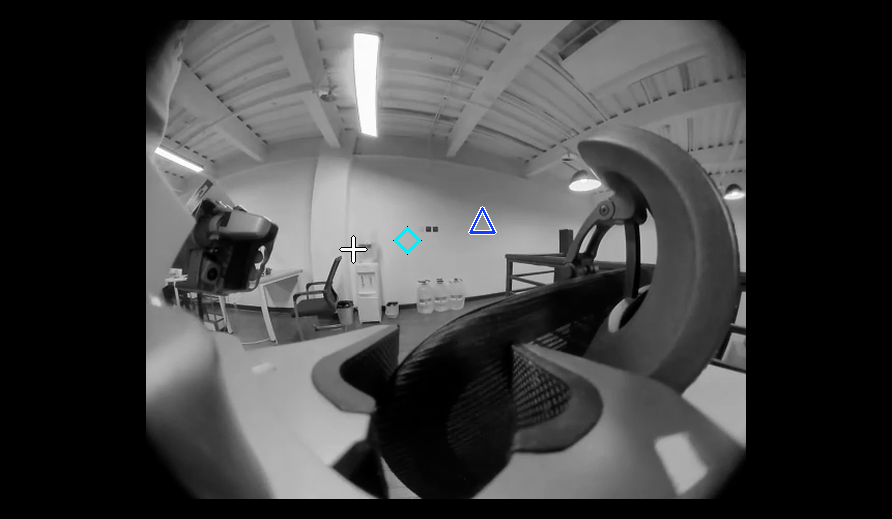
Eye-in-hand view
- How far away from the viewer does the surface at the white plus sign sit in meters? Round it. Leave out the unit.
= 2.5
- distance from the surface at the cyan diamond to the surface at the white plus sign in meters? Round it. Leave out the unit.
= 0.9
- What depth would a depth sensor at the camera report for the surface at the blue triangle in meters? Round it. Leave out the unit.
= 2.9
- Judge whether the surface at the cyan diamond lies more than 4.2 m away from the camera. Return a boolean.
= False
